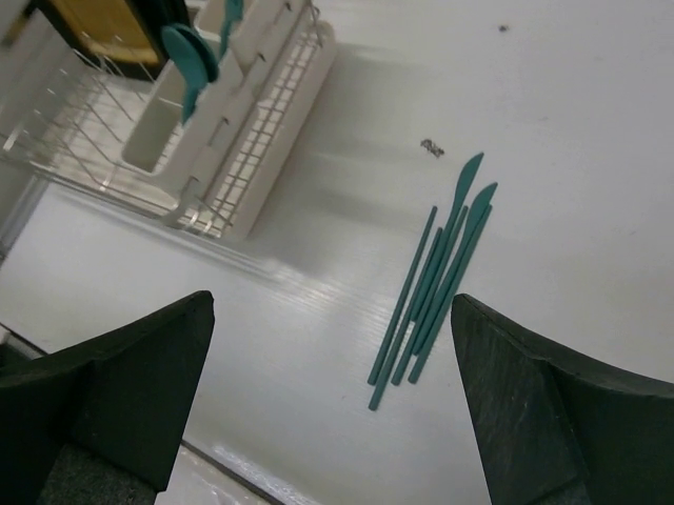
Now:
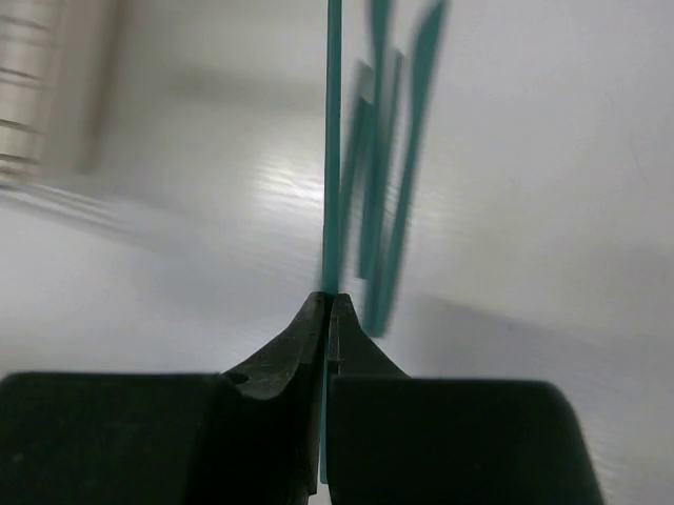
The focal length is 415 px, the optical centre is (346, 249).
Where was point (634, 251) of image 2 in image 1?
[573, 324]
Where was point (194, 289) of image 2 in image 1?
[306, 318]
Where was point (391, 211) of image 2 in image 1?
[440, 286]
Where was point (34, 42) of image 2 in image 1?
[254, 165]
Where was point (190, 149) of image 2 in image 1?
[320, 235]
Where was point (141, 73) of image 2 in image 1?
[296, 188]
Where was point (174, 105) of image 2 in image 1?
[314, 209]
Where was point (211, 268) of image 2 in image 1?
[320, 307]
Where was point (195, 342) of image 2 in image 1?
[299, 352]
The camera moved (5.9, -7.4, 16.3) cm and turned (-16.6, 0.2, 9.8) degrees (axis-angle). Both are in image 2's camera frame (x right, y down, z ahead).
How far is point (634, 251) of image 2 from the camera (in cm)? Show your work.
In image 1: (573, 324)
Lens distortion: small
Without the rotation = (573, 324) rotated by (16.6, -0.2, -9.8) degrees = (571, 164)
Disparity in y = 164 - 251 = -87 px
Pixels from centre = 164 - 249 = -85 px
Depth = (focal length * move down - pixels from centre * move ahead) / disparity = (415 * (-7.4) - (-85) * 16.3) / (-87) = (-3071 - (-1385.5)) / (-87) = -1685.5 / (-87) = 19.4 cm
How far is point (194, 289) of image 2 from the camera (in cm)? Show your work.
In image 1: (306, 318)
Lens distortion: small
Without the rotation = (306, 318) rotated by (16.6, -0.2, -9.8) degrees = (307, 203)
Disparity in x = 307 - 194 = 113 px
Pixels from centre = 307 - 346 = -39 px
Depth = (focal length * move right - pixels from centre * move ahead) / disparity = (415 * 5.9 - (-39) * 16.3) / 113 = (2448.5 - (-635.7)) / 113 = 3084.2 / 113 = 27.3 cm
